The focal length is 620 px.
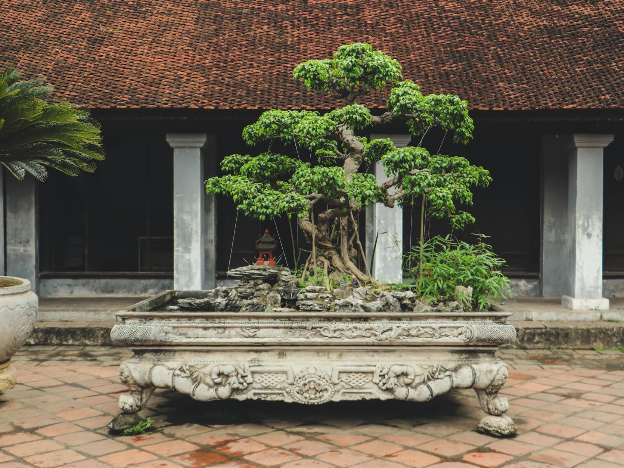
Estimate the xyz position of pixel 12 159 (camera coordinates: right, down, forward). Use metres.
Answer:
(-2.52, -0.63, 5.24)

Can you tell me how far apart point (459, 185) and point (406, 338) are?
5.25 feet

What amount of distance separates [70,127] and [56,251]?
5559mm

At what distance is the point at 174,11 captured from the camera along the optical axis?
36.0ft

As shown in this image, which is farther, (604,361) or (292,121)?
(604,361)

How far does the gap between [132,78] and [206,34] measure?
6.08ft

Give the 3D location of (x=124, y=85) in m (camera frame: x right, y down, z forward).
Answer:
(-2.65, -2.10, 8.78)

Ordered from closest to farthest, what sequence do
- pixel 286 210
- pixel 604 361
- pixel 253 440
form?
pixel 253 440 → pixel 286 210 → pixel 604 361

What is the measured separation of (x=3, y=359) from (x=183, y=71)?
18.6ft

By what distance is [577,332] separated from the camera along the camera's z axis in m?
7.19

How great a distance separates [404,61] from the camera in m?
9.29

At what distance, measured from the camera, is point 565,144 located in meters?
9.41

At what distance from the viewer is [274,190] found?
5084 millimetres

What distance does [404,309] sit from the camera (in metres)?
4.73

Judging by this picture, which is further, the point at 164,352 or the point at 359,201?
the point at 359,201

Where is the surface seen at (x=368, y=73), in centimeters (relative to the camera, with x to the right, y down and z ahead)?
(49, -140, 535)

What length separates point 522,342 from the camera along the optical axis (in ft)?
23.4

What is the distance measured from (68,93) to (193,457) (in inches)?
251

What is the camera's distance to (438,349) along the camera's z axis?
4.05 metres

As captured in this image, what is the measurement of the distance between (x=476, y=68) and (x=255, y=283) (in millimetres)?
5659

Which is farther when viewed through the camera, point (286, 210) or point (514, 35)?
point (514, 35)

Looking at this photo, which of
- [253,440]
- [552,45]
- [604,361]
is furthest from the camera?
[552,45]

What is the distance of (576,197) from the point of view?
896 cm
